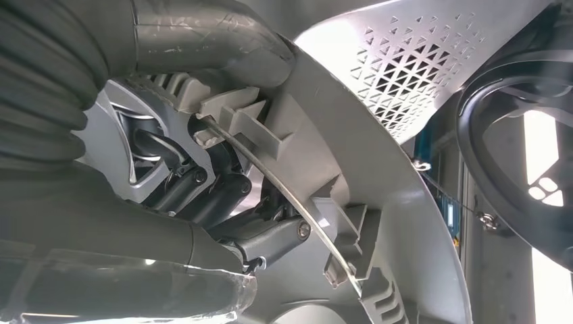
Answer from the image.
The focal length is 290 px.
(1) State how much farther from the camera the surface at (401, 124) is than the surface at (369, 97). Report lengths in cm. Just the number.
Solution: 3.9
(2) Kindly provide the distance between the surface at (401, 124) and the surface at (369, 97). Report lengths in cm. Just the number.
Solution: 5.2
